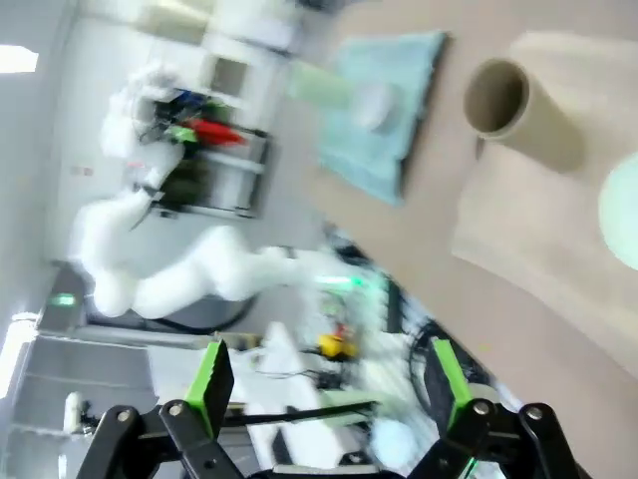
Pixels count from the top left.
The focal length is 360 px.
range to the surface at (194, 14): 345.2 cm
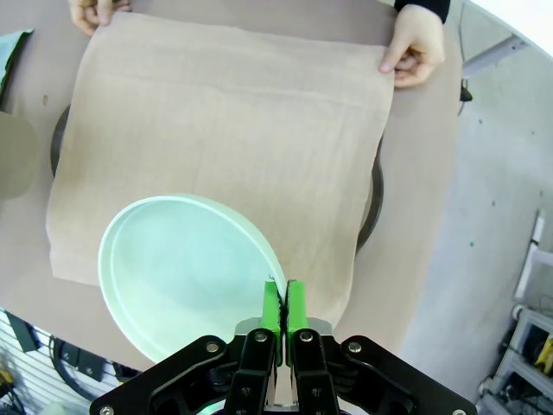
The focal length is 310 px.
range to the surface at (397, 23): 32.2 cm
